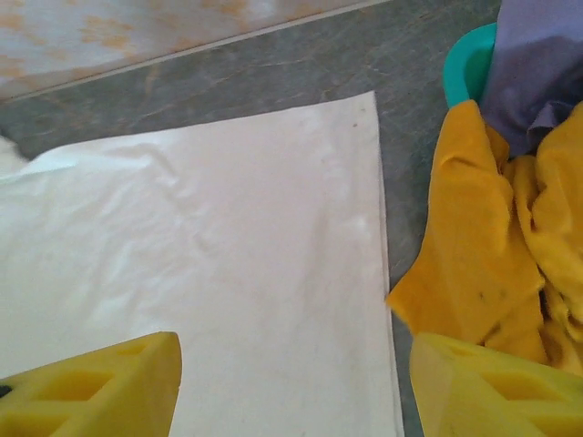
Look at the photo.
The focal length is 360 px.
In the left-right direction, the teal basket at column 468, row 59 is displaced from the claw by 11.6 centimeters right.
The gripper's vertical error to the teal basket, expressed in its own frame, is 6.3 centimeters up.
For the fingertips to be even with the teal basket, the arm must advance 19.0 centimeters.
